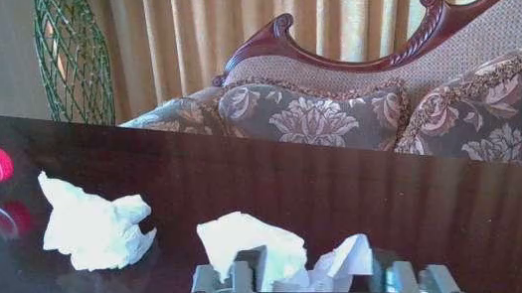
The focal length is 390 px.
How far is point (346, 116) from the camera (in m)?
1.38
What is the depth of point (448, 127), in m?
1.23
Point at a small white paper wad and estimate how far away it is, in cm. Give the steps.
Pixel: (92, 220)
Edge pixels: (81, 269), (99, 196)
Apparent span = sqrt((99 - 81)**2 + (269 - 196)**2) = 75 px
True span ~ 5.0 cm
Depth = focal length * true span / apparent span = 390 * 5.0 / 75 = 26.0 cm
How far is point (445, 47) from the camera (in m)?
1.42
